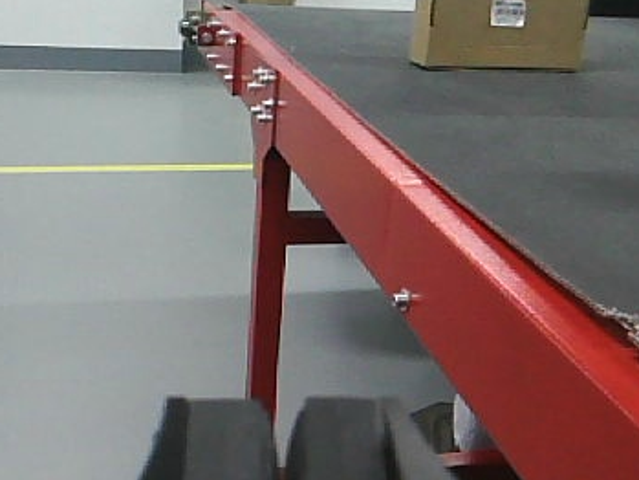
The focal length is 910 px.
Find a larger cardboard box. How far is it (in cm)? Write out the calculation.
Location: (495, 8)
Edge pixels: (416, 5), (586, 14)
Apparent size = sqrt((586 - 416)^2 + (14 - 5)^2) = 170 px
Real size ≈ 19.5 cm
Distance from the camera = focal length * real size / apparent size = 910 * 19.5 / 170 = 104.4 cm
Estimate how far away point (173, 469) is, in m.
0.10
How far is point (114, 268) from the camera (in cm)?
229.2
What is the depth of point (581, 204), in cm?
67.8
